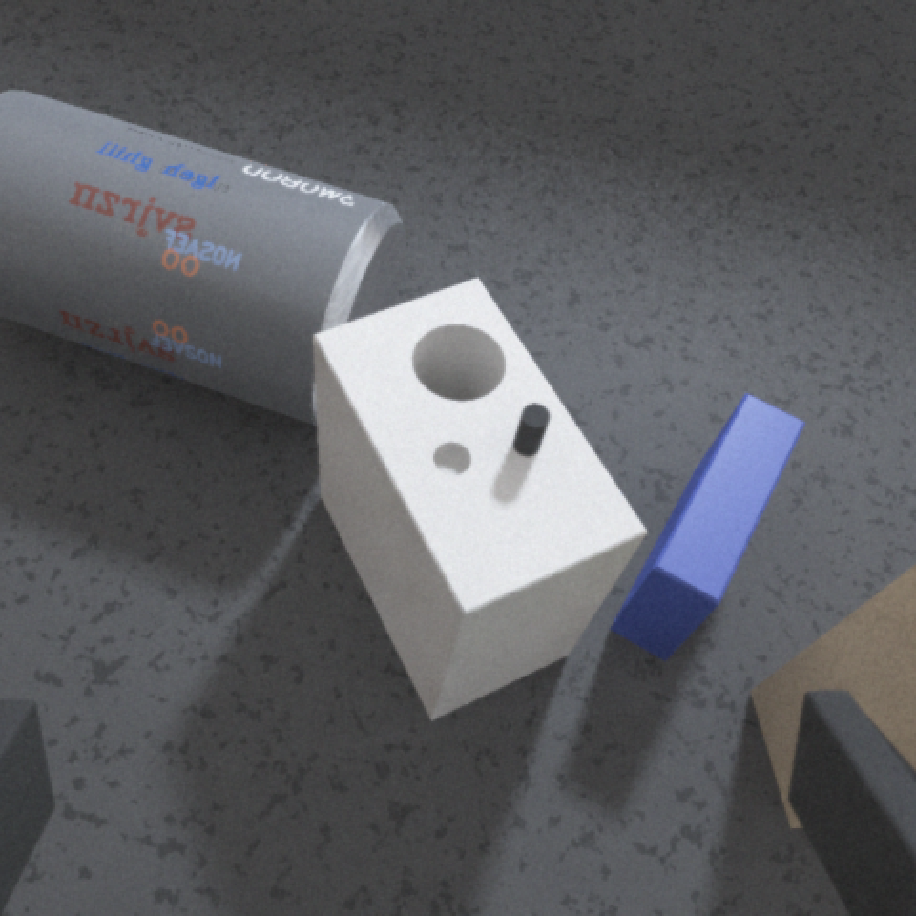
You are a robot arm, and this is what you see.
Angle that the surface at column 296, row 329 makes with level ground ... 50°
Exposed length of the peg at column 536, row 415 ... 0.012 m
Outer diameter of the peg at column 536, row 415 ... 0.006 m
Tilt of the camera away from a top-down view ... 31°
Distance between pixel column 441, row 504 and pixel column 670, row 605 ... 0.077 m
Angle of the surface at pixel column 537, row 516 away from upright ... 90°
